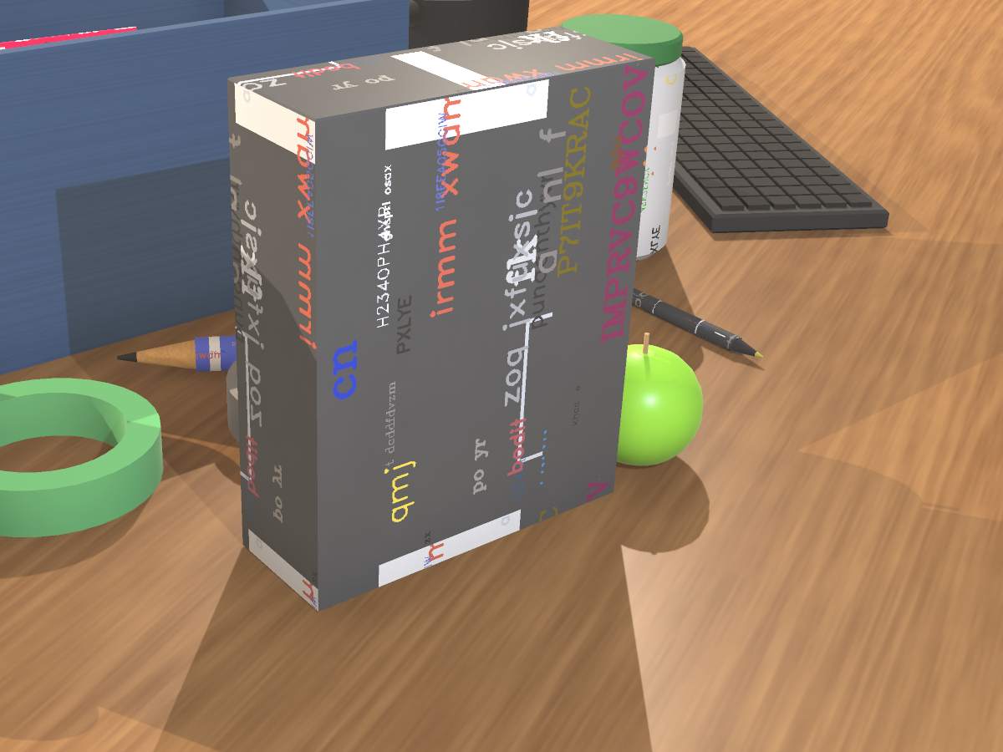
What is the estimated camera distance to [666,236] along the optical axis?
993 millimetres

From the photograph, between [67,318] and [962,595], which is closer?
[962,595]

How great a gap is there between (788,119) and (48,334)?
0.709 metres

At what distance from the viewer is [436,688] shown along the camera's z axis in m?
0.585

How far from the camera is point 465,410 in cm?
63.3

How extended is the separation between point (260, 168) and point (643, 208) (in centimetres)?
43.2

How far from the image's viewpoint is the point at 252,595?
633 mm

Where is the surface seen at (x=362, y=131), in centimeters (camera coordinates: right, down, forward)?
(-5.0, -8.8, 54.3)

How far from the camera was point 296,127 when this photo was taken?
1.768 ft

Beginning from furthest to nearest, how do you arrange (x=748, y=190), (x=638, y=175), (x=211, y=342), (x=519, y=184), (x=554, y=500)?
(x=748, y=190) > (x=211, y=342) > (x=554, y=500) > (x=638, y=175) > (x=519, y=184)

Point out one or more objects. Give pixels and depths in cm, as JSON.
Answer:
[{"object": "keyboard", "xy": [756, 165], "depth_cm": 112.1}, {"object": "pen", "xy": [692, 324], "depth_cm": 88.0}]

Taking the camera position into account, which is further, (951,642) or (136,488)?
(136,488)

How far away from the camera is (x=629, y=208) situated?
65.0cm

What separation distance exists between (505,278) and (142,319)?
30.4 centimetres

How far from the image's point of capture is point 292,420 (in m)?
0.598

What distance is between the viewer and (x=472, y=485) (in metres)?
0.654

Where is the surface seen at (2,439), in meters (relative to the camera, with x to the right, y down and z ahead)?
(-0.242, 0.031, 0.730)
